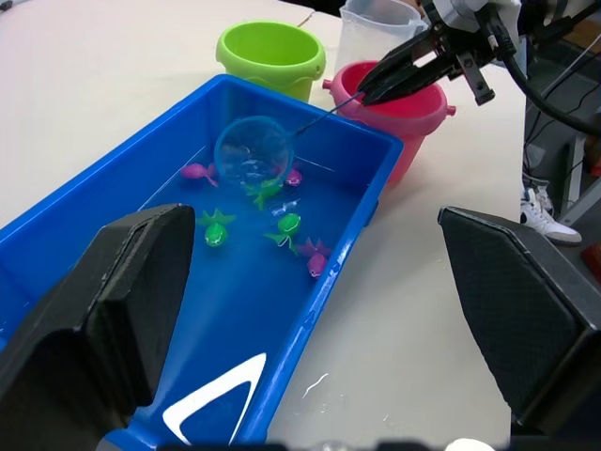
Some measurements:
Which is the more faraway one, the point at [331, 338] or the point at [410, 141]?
the point at [410, 141]
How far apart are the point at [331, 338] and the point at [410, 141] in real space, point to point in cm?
19.7 centimetres
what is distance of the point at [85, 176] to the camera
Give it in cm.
25.8 centimetres
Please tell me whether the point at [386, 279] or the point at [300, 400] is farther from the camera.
the point at [386, 279]
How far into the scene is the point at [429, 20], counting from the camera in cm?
29.5 centimetres
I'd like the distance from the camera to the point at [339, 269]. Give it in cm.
23.7 centimetres
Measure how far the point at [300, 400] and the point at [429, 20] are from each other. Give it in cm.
30.5 centimetres
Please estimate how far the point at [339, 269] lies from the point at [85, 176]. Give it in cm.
18.7 centimetres
